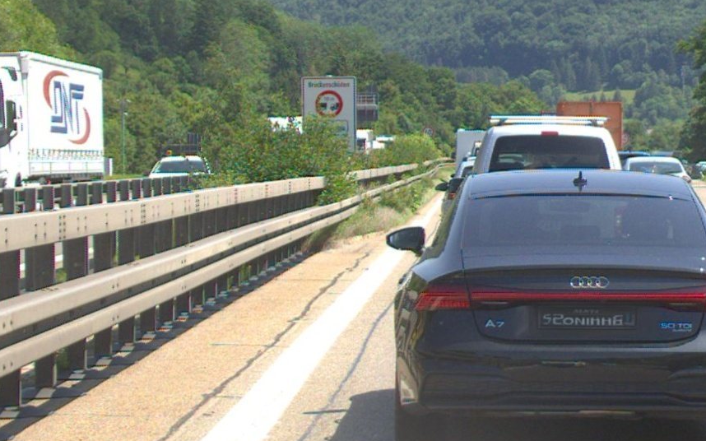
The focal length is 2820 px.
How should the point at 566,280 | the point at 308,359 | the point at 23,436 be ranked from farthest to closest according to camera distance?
the point at 308,359 → the point at 23,436 → the point at 566,280

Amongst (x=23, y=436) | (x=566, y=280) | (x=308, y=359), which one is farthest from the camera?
(x=308, y=359)

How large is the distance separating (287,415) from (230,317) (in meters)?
9.10

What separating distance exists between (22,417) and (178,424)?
98 cm

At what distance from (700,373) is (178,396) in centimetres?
522

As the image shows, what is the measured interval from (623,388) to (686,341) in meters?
0.38

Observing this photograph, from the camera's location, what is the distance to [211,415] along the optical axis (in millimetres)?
16135

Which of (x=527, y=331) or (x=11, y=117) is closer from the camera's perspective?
(x=527, y=331)

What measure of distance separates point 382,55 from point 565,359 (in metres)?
60.4

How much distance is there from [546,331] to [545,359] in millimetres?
251

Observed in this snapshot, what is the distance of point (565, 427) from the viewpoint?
1310 cm

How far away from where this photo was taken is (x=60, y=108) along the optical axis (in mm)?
69429

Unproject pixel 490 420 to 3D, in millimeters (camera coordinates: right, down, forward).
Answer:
(635, 920, 13037)

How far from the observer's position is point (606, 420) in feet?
42.4

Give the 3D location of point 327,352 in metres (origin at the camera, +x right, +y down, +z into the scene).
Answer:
(-0.19, 0.98, 21.16)

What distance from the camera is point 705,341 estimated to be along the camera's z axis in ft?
42.4

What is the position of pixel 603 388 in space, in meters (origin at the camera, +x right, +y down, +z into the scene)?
(1.14, 0.76, 12.84)

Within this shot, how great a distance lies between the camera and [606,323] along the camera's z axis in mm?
12920

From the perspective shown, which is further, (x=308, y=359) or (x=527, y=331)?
(x=308, y=359)

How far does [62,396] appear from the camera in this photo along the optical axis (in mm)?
17213

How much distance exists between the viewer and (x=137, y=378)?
18.7 metres

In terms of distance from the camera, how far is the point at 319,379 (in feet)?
61.4

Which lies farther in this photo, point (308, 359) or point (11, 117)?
point (11, 117)
